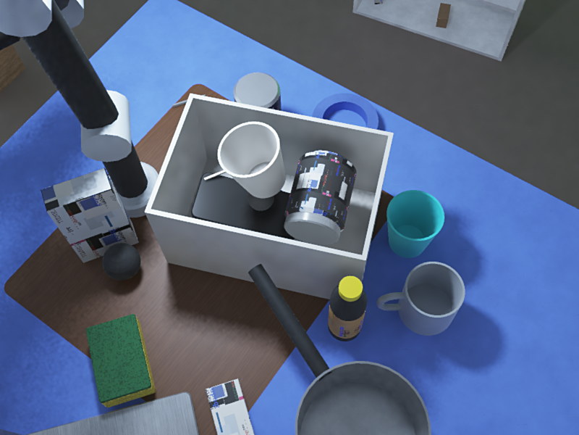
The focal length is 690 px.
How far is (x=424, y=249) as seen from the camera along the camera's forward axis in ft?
3.459

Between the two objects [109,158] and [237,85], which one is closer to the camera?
[109,158]

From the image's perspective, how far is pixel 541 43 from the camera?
2434 mm

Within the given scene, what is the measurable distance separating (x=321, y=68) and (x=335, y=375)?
1641 mm

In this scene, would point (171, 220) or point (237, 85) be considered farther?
point (237, 85)

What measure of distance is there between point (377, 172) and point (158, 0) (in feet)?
1.899

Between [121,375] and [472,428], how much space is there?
19.26 inches

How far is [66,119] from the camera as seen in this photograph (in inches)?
47.44

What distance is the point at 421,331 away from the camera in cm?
100.6

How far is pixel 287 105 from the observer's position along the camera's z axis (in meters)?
1.209

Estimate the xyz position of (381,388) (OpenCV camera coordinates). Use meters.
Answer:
(0.130, 0.240, 0.979)

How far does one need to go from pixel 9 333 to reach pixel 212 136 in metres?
0.425

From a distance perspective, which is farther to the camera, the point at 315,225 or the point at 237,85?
the point at 237,85

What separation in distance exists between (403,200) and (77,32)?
184.9cm

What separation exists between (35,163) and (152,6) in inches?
15.07

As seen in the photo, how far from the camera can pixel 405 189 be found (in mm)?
1129

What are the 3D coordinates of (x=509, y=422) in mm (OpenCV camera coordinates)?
(304, 283, 959)

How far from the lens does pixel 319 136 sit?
1.019 m

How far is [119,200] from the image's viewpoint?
3.334 feet

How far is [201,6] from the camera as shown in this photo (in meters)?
2.544

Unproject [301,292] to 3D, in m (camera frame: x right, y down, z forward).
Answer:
(0.018, 0.113, 1.049)
